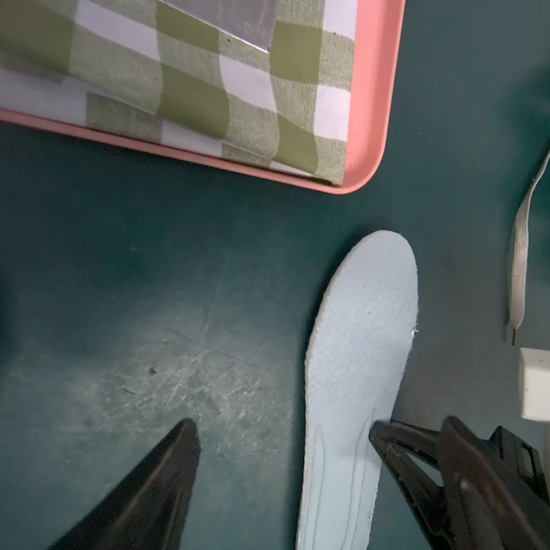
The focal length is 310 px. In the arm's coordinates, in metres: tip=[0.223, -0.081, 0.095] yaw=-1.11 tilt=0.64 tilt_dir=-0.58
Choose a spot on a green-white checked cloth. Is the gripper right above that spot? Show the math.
Green-white checked cloth: at (123, 67)
Spot straight below the gripper: (231, 343)
Offset right in the image ≈ -0.040 m
Offset up in the image ≈ 0.111 m
Image right, in the arm's axes = (cos(yaw), sin(yaw)) = (cos(-1.11), sin(-1.11)) = (0.445, -0.896)
Image up, in the arm's axes = (-sin(yaw), cos(yaw)) = (0.896, 0.445)
Move = offset right × image right + offset up × image up = -0.040 × (0.445, -0.896) + 0.111 × (0.896, 0.445) = (0.082, 0.085) m
New position = tip + move = (0.223, -0.081) + (0.082, 0.085) = (0.305, 0.004) m
Length of the move = √(0.082² + 0.085²) = 0.118 m
Lined up (within 0.02 m)? 0.118 ≥ 0.02, so no
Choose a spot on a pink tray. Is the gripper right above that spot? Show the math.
Pink tray: at (371, 94)
Spot straight below the gripper: (231, 343)
Offset right in the image ≈ 0.091 m
Offset up in the image ≈ 0.131 m
Image right, in the arm's axes = (cos(yaw), sin(yaw)) = (cos(-1.11), sin(-1.11)) = (0.445, -0.896)
Image up, in the arm's axes = (-sin(yaw), cos(yaw)) = (0.896, 0.445)
Move = offset right × image right + offset up × image up = 0.091 × (0.445, -0.896) + 0.131 × (0.896, 0.445) = (0.158, -0.023) m
New position = tip + move = (0.223, -0.081) + (0.158, -0.023) = (0.381, -0.104) m
Length of the move = √(0.158² + (-0.023)²) = 0.160 m
Lined up (within 0.02 m)? 0.160 ≥ 0.02, so no
